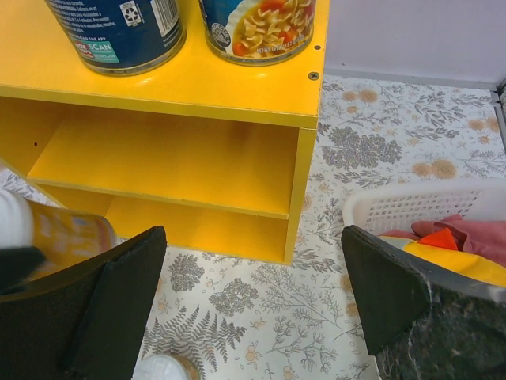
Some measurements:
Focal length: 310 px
How far are the fingers' ends from the small can seen at (x=120, y=37)?
A: 84 mm
B: 158 mm
C: 295 mm
D: 553 mm
B: 158 mm
How far are the fingers' ends from the white basket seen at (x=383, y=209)?
A: 370 mm
B: 232 mm
A: 370 mm
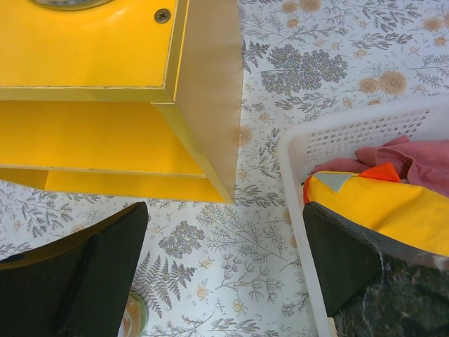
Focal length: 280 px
How far are the fingers' ends from the white basket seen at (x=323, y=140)?
A: 279 mm
B: 508 mm
A: 279 mm
